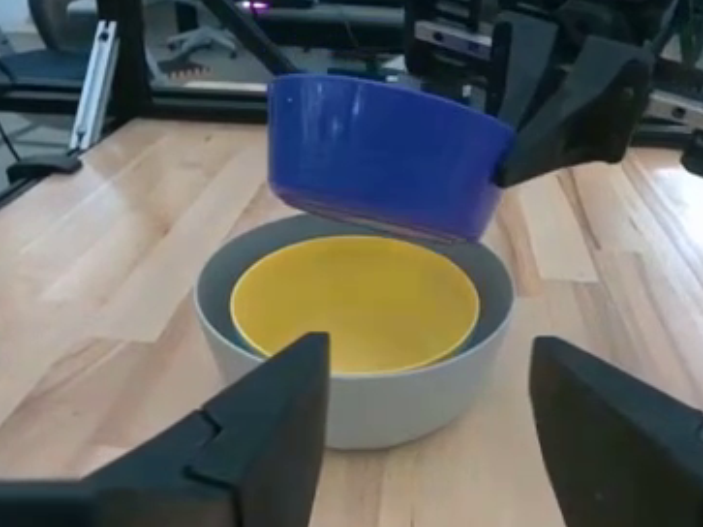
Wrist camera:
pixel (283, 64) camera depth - 27.5 inches.
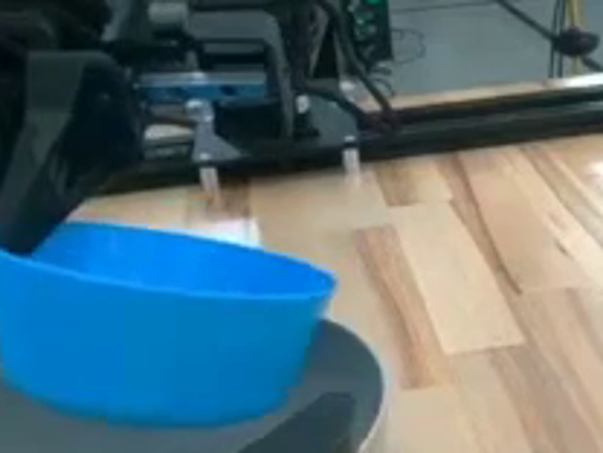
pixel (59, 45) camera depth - 14.7 inches.
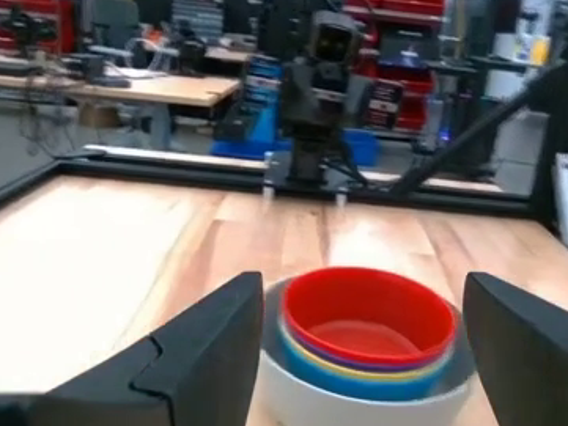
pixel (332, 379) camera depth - 11.5 inches.
